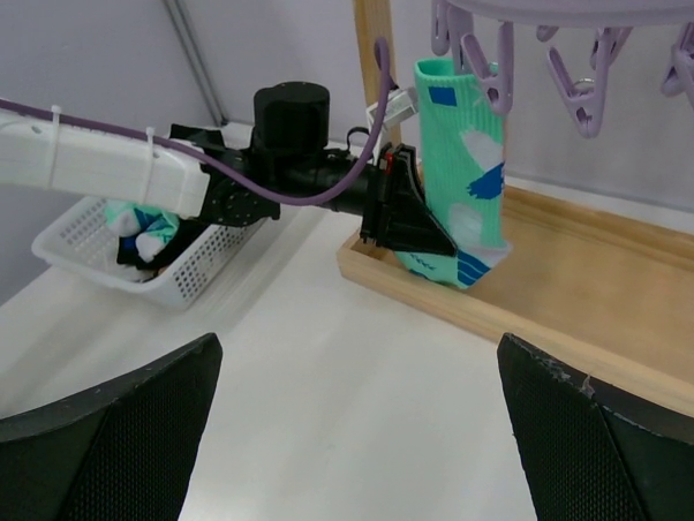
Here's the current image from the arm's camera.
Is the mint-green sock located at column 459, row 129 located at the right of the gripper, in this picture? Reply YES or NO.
YES
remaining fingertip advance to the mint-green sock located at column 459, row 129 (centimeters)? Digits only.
24
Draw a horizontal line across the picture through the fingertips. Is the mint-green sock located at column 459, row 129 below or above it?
above
